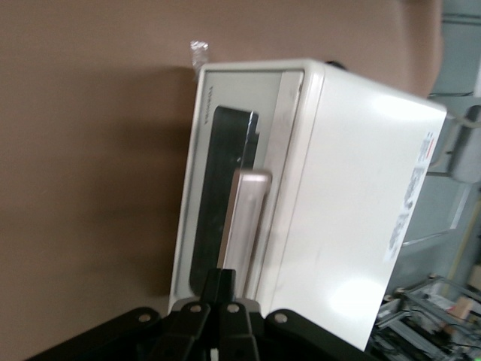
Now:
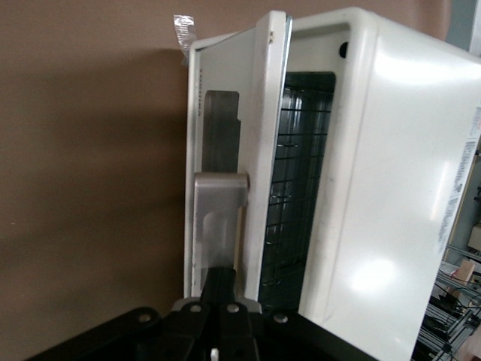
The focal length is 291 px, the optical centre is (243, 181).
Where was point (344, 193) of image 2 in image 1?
[294, 190]
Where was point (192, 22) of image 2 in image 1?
[205, 48]
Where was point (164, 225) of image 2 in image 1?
[163, 212]
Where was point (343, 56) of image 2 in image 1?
[299, 91]
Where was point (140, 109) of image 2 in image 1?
[154, 113]
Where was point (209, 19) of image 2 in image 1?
[220, 45]
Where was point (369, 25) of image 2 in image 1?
[317, 72]
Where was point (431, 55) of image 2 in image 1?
[373, 96]
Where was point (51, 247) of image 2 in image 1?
[69, 216]
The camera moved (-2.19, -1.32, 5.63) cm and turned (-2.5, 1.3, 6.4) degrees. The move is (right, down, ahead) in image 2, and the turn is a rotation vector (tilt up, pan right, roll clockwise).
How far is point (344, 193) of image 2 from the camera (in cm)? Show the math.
In image 1: (294, 190)
Lens distortion: small
With the camera's turn undone = (294, 190) rotated by (2.5, -1.3, -6.4) degrees = (287, 172)
Parallax in x = 287 - 344 = -57 px
Pixels from centre = 287 - 243 = 44 px
Depth = (focal length × move right - pixels from centre × move ahead) / parallax = (291 × (-2.19) - 44 × 5.63) / (-57) = (-637.29 - 247.72) / (-57) = -885.01 / (-57) = 15.5 cm
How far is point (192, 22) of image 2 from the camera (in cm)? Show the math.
In image 1: (205, 48)
Lens distortion: small
With the camera's turn undone = (205, 48) rotated by (2.5, -1.3, -6.4) degrees = (182, 37)
Parallax in y = 37 - 22 = 15 px
Pixels from centre = 37 - 181 = -144 px
Depth = (focal length × move down - pixels from centre × move ahead) / parallax = (291 × (-1.32) - (-144) × 5.63) / 15 = (-384.12 - (-810.72)) / 15 = 426.6 / 15 = 28.4 cm
